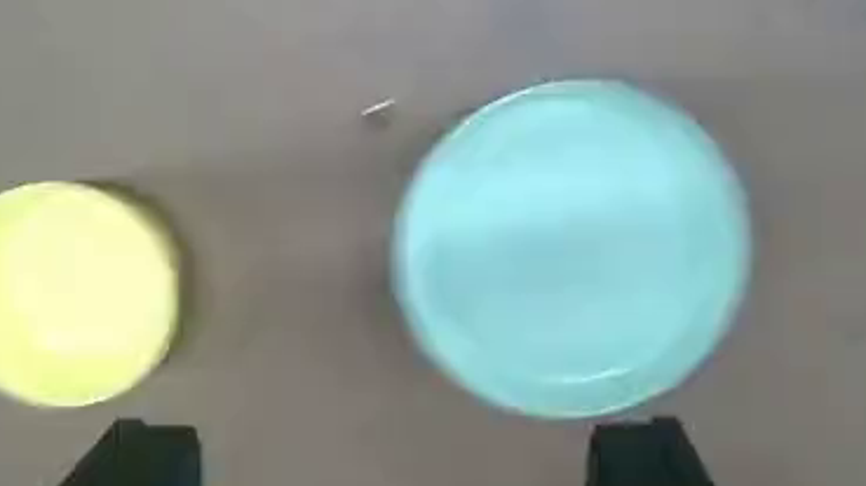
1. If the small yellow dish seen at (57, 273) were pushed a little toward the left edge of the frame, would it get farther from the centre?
yes
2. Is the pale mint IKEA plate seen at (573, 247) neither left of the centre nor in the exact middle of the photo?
yes
